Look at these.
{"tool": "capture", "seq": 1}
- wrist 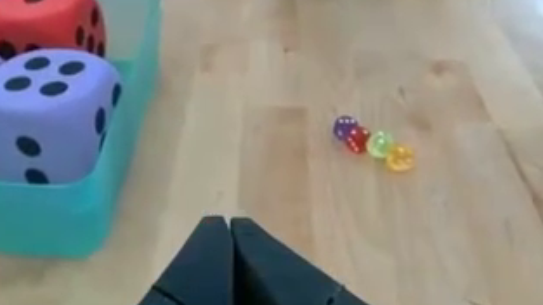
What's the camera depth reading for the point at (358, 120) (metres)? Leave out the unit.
0.451
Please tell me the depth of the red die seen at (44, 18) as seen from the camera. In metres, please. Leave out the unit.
0.393
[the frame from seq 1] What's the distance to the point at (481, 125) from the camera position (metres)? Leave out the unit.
0.451
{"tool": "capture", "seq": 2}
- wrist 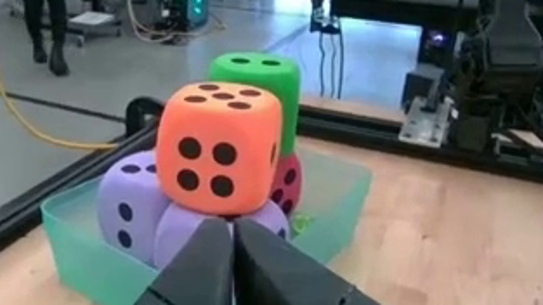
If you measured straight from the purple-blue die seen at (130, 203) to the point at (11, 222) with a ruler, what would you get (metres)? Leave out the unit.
0.142
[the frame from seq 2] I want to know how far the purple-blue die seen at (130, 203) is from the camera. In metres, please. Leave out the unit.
0.447
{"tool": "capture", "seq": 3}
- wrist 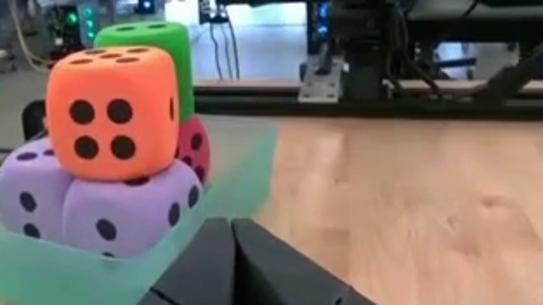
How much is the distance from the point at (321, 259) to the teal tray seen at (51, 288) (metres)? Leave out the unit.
0.204
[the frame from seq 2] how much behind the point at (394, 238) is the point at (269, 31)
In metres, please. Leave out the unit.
4.221
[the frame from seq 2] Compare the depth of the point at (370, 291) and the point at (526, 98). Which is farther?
point at (526, 98)
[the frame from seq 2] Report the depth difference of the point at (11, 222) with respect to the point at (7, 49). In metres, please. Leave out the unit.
-3.499
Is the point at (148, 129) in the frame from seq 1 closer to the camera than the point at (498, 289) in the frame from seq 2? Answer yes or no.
yes
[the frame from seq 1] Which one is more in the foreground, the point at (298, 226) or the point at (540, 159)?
point at (298, 226)
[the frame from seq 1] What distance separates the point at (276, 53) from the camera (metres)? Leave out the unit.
0.525
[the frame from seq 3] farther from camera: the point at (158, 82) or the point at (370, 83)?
point at (370, 83)
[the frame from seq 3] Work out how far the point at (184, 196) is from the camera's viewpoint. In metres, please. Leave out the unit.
0.392
